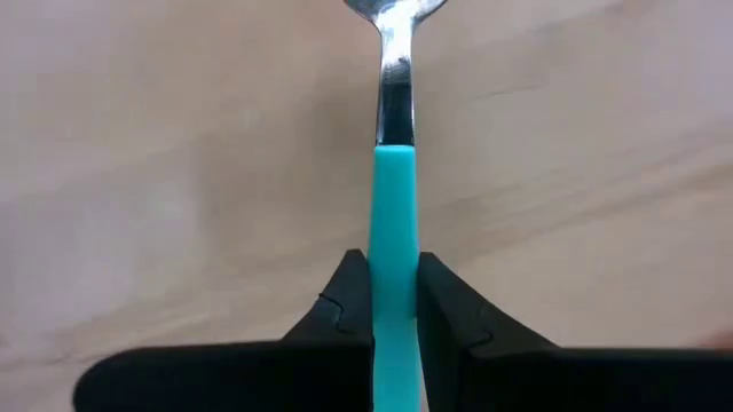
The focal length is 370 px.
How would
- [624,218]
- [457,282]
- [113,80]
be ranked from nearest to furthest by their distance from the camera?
[457,282] < [113,80] < [624,218]

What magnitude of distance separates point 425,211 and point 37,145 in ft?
0.404

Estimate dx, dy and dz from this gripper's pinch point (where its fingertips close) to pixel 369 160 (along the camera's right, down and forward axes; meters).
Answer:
(-0.010, -0.035, 0.012)

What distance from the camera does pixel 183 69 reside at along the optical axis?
0.109 meters

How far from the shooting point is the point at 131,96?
11.0 cm

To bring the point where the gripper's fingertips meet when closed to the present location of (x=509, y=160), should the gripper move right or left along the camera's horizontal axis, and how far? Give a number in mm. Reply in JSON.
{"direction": "right", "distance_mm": 38}

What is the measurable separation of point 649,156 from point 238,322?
159mm

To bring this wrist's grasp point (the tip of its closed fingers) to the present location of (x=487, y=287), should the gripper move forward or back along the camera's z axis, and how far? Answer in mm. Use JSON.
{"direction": "forward", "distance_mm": 29}

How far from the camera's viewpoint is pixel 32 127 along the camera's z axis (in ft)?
0.360

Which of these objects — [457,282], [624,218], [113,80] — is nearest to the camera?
[457,282]

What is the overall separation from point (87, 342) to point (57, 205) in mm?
50

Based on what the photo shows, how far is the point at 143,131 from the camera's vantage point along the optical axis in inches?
4.45

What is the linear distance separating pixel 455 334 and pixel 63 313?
0.134 m

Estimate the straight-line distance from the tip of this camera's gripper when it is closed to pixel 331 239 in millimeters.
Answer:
31

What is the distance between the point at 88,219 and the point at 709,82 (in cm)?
21.2

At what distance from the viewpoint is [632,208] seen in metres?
0.136

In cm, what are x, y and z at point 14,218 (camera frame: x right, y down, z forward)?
(-11.2, 0.3, 11.6)

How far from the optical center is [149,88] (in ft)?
0.361

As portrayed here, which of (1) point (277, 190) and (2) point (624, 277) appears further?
(2) point (624, 277)

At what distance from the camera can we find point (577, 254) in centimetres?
13.9

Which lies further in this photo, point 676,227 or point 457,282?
point 676,227

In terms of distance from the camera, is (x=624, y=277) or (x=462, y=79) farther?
(x=624, y=277)

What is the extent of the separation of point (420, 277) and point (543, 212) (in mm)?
66

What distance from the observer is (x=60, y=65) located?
0.106m

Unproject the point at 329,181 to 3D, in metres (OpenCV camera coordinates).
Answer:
(-0.013, -0.009, 0.122)

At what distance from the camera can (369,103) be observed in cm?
11.7

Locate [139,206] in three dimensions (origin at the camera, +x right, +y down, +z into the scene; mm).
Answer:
(-74, -1, 119)
